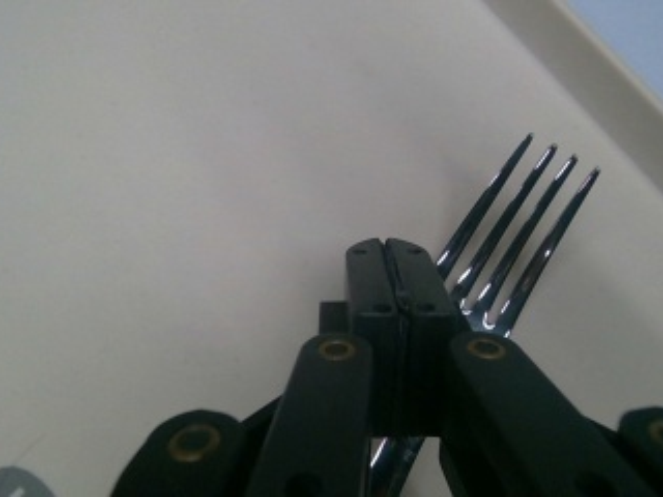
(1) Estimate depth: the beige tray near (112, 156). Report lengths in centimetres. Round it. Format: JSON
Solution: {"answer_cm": 12}
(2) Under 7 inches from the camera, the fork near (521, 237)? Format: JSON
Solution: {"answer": true}
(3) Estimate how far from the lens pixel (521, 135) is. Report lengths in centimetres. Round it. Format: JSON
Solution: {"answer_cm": 12}
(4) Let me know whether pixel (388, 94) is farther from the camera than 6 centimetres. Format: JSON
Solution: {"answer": true}
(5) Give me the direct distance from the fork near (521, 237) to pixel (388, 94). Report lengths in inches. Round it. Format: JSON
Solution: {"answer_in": 2}
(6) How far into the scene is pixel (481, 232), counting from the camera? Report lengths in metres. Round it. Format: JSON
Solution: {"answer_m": 0.12}
